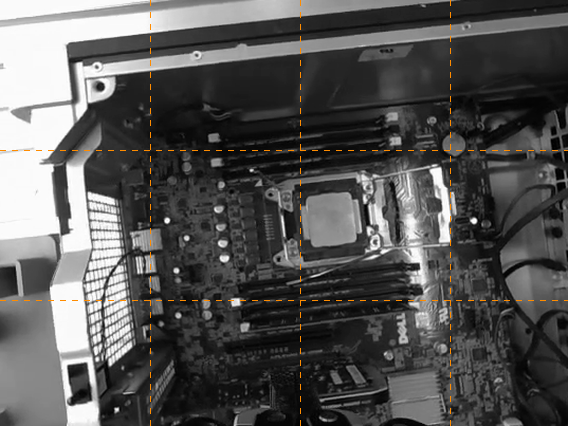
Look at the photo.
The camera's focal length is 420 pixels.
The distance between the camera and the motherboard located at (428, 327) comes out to 35.9 cm.
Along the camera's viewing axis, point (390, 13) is 21.4 cm out.
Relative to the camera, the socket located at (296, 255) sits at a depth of 35.1 cm.
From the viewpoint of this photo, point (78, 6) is 37.7 cm away.
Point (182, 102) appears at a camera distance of 28.2 cm.
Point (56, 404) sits 35.2 cm from the camera.
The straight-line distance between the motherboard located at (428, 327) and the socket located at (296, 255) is 12.9 cm.
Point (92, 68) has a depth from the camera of 20.5 cm.
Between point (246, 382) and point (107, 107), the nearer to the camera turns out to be point (107, 107).
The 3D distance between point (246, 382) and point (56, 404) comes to 17.0 cm.
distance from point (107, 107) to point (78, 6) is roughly 22.6 cm
